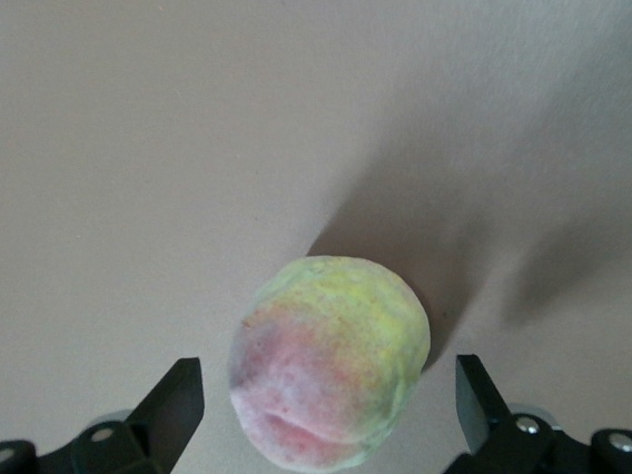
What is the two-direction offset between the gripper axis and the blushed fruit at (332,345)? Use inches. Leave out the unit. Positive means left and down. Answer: -0.1, -0.8
